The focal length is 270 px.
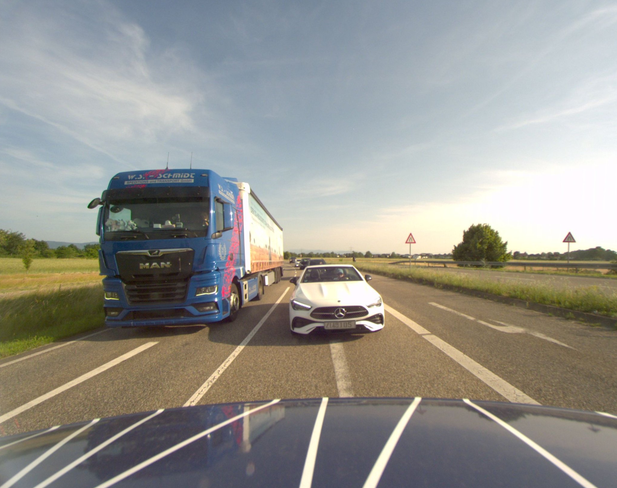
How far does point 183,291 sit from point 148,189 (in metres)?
2.28

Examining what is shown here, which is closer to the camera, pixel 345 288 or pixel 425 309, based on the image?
pixel 345 288

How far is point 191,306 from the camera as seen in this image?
18.7 feet

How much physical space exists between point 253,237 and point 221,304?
3789 millimetres

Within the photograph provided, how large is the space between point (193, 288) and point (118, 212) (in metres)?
2.40

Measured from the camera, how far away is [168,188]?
606 cm

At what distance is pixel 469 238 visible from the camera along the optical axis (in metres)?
32.5

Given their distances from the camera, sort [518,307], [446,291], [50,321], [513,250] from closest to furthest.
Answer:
[518,307] < [50,321] < [446,291] < [513,250]

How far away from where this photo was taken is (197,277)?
5663 millimetres

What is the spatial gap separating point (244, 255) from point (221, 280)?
2.46 m

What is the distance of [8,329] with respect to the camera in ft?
23.9

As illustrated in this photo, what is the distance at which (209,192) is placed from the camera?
6181 millimetres

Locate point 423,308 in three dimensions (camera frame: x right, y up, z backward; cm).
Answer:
(360, -201, -823)

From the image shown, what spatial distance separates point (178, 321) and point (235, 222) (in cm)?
317

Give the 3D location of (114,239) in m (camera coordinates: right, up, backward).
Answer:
(-3.88, 0.07, -5.79)

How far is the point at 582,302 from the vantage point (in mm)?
6032

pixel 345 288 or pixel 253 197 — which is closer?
pixel 345 288

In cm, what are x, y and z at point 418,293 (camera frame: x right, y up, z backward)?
(476, -214, -1145)

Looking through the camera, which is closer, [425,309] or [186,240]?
[186,240]

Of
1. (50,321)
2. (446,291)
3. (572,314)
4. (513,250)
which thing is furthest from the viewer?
(513,250)

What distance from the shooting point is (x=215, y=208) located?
617 centimetres

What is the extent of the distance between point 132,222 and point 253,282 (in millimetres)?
4307

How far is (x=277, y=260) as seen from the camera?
17.1m
